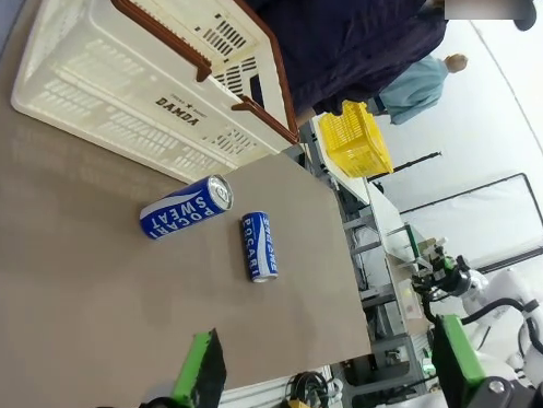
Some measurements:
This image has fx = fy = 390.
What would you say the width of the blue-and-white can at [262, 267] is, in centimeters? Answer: 5.3
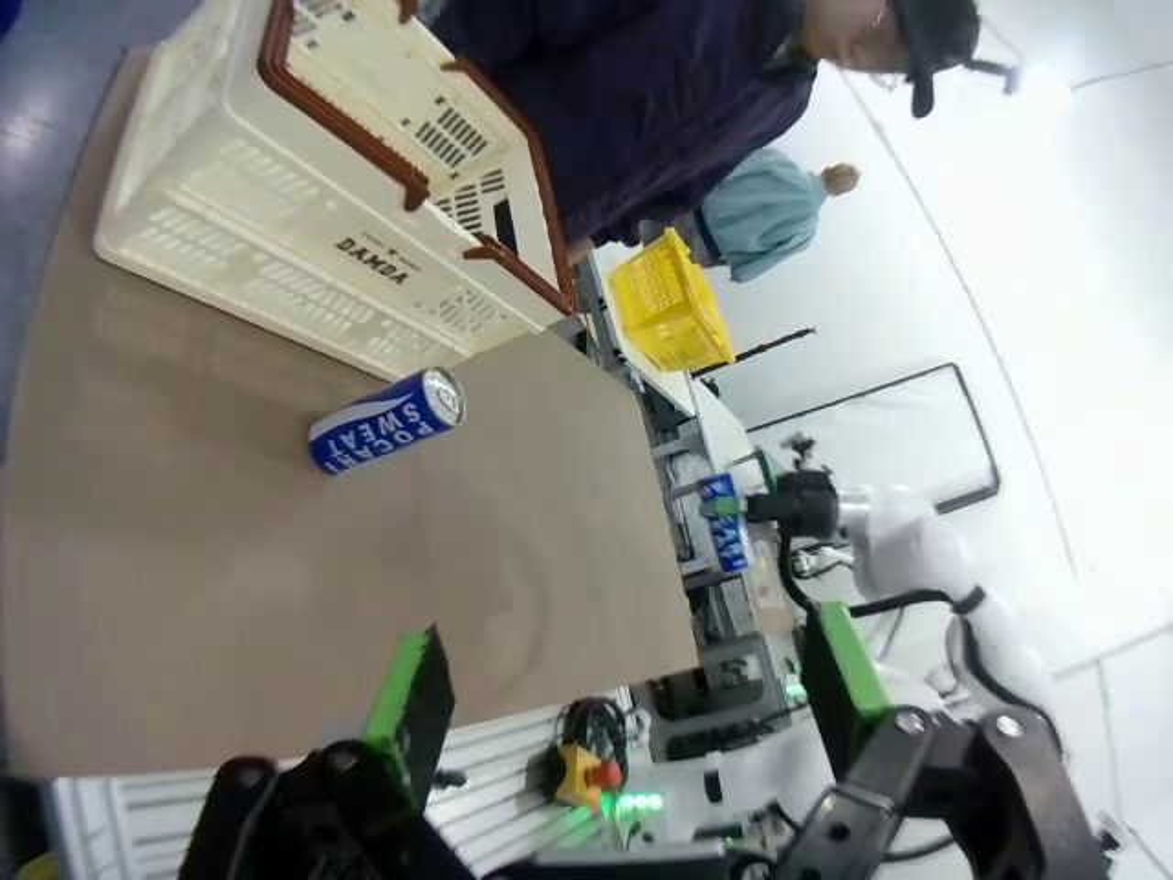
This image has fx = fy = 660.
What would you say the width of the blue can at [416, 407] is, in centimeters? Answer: 4.8
